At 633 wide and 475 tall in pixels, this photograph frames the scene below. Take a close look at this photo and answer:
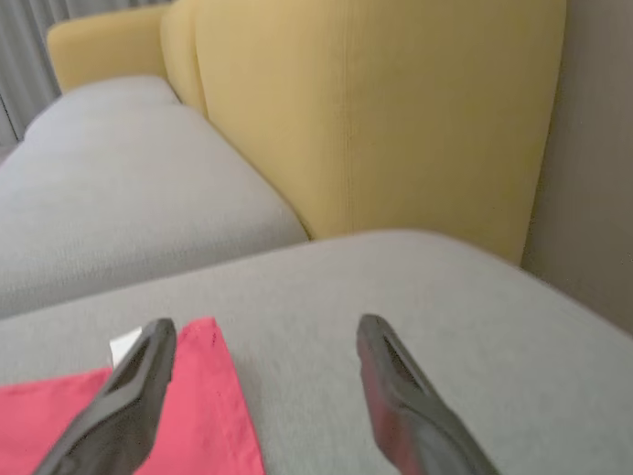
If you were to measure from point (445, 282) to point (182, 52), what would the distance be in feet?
5.085

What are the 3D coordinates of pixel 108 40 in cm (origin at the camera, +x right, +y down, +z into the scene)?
(-110.6, -104.7, 240.3)

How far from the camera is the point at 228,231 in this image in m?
0.584

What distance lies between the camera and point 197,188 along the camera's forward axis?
26.93 inches

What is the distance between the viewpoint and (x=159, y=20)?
7.942ft

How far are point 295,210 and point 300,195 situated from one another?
34 mm

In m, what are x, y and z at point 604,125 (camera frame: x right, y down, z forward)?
(0.338, -0.130, 0.591)

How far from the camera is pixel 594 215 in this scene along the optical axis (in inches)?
24.46

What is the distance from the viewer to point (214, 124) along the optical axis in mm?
1377

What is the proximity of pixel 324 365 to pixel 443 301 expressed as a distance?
11.7 centimetres

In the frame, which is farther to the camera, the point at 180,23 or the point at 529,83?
the point at 180,23

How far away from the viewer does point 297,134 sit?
645 millimetres

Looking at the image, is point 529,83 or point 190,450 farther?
point 529,83

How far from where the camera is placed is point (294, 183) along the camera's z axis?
2.239 feet

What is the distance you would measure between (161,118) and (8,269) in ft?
2.591

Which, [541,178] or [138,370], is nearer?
[138,370]

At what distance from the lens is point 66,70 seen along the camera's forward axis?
2.421 meters

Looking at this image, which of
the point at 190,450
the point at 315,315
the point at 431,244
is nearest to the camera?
the point at 190,450

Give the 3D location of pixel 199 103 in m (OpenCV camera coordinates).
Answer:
(-0.398, -0.451, 1.557)

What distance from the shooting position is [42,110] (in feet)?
10.272

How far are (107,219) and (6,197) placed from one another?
0.265 m

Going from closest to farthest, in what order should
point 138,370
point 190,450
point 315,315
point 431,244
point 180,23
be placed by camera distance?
point 138,370, point 190,450, point 315,315, point 431,244, point 180,23

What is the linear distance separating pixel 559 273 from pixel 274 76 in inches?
19.57
